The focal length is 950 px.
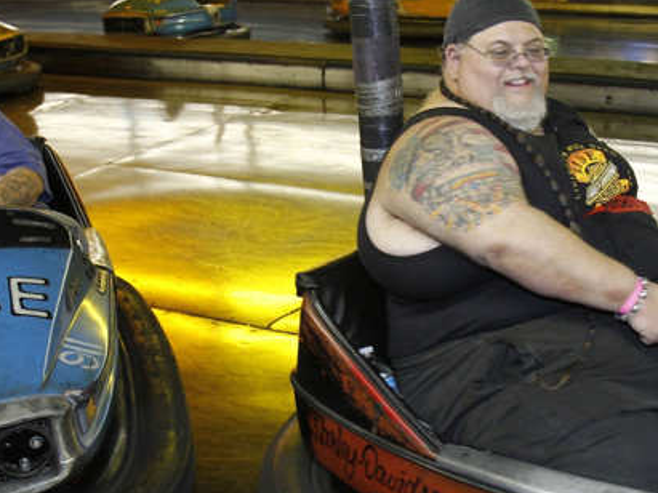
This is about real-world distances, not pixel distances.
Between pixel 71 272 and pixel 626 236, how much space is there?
1.12 m

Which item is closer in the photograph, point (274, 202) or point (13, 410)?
point (13, 410)

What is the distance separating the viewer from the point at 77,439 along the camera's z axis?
67.6 inches

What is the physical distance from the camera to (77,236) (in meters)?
2.15

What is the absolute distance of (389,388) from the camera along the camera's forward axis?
1.57 metres

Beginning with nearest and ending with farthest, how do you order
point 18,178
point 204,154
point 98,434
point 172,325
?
1. point 98,434
2. point 18,178
3. point 172,325
4. point 204,154

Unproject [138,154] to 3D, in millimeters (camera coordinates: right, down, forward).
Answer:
(-1018, -492, 5271)

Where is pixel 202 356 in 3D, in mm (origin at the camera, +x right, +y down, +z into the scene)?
(-365, 323, 2806)

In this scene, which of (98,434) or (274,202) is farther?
(274,202)

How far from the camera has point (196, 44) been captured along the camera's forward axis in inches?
313

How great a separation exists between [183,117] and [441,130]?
4803mm

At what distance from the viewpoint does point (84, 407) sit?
5.70 ft

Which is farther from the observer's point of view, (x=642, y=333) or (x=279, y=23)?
(x=279, y=23)

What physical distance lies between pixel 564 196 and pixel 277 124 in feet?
14.6

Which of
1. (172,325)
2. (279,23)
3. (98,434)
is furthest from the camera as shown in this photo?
(279,23)

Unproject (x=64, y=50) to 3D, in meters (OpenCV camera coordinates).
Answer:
(-2.18, -1.63, 8.22)

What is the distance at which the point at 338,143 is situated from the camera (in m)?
5.42

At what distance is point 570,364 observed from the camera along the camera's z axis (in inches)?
59.0

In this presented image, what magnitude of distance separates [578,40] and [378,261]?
8496mm

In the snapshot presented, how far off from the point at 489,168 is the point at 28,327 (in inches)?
35.6

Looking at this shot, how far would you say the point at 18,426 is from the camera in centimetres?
166

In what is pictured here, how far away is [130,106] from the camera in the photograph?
22.0ft

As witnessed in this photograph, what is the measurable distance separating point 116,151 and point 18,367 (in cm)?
377
